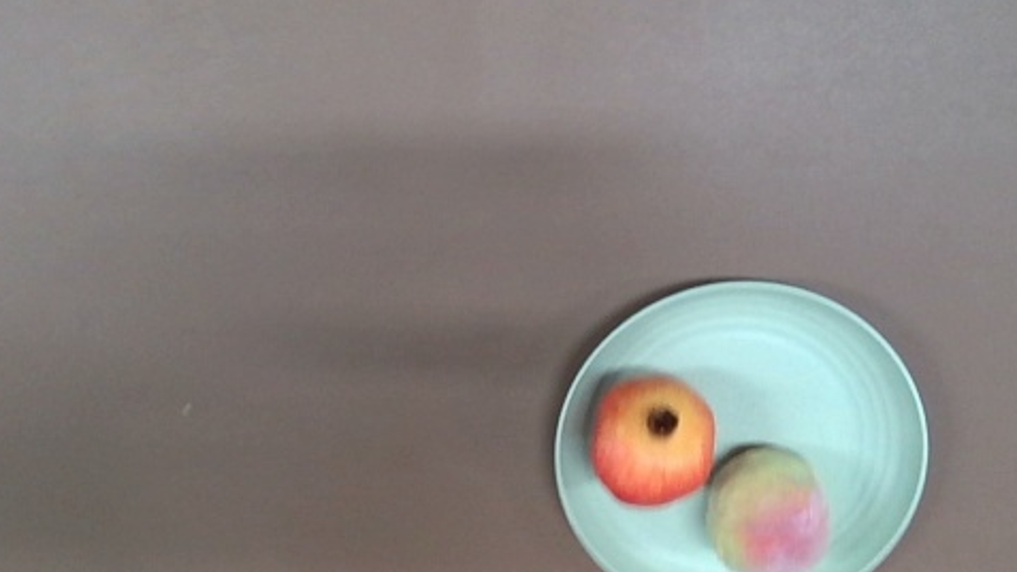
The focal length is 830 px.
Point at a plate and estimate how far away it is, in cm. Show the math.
Position in the image: (794, 372)
Edges: (555, 451), (928, 451)
Span in pixels = 928 - 555 = 373 px
Physical span ~ 22.8 cm
Distance = focal length * physical span / span in pixels = 830 * 22.8 / 373 = 50.7 cm
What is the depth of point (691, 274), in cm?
50.0
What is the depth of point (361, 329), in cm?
53.3
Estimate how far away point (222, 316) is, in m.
0.541
